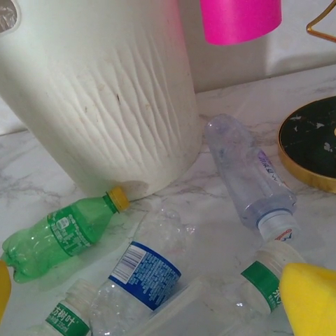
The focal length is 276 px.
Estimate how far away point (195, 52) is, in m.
0.484
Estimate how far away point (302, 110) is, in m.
0.358
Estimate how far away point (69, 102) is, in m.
0.267
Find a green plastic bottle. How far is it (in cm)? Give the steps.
Location: (56, 235)
Edge pixels: (56, 211), (78, 253)
Apparent size = √((78 - 56)² + (253 - 211)²) = 47 px
Real size ≈ 5.6 cm
Distance from the camera = focal length · real size / apparent size = 276 · 5.6 / 47 = 32.9 cm
